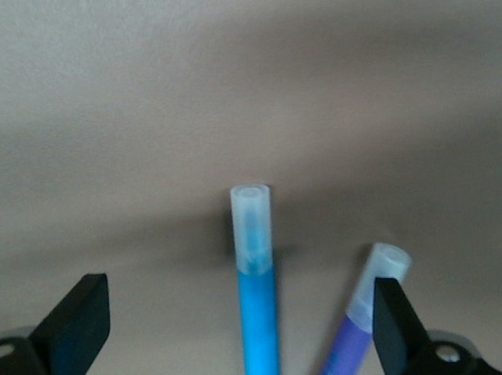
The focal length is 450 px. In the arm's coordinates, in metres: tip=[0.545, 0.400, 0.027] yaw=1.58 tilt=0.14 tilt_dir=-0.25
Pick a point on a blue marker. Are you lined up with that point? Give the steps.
Blue marker: at (256, 306)
Going straight down, the gripper lands at: (250, 254)
Gap right in the picture ~ 0.002 m
Gap up in the picture ~ -0.025 m
Picture right, in the arm's axes = (cos(yaw), sin(yaw)) = (cos(1.58), sin(1.58)) = (-0.009, 1.000)
Picture up, in the arm's axes = (-sin(yaw), cos(yaw)) = (-1.000, -0.009)
Move = gap right * picture right + gap up * picture up = 0.002 * (-0.009, 1.000) + (-0.025) * (-1.000, -0.009) = (0.025, 0.002) m
Goal = tip + move = (0.545, 0.400) + (0.025, 0.002) = (0.570, 0.402) m
Distance to move = sqrt(0.025**2 + 0.002**2) = 0.025 m
Lined up (within 0.02 m)? 0.025 >= 0.02, so no
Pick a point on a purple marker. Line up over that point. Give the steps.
Purple marker: at (357, 344)
Going straight down, the gripper lands at: (250, 254)
Gap right in the picture ~ 0.046 m
Gap up in the picture ~ -0.045 m
Picture right, in the arm's axes = (cos(yaw), sin(yaw)) = (cos(1.58), sin(1.58)) = (-0.009, 1.000)
Picture up, in the arm's axes = (-sin(yaw), cos(yaw)) = (-1.000, -0.009)
Move = gap right * picture right + gap up * picture up = 0.046 * (-0.009, 1.000) + (-0.045) * (-1.000, -0.009) = (0.045, 0.046) m
Goal = tip + move = (0.545, 0.400) + (0.045, 0.046) = (0.590, 0.446) m
Distance to move = sqrt(0.045**2 + 0.046**2) = 0.064 m
Lined up to begin with (within 0.02 m)? 0.064 >= 0.02, so no
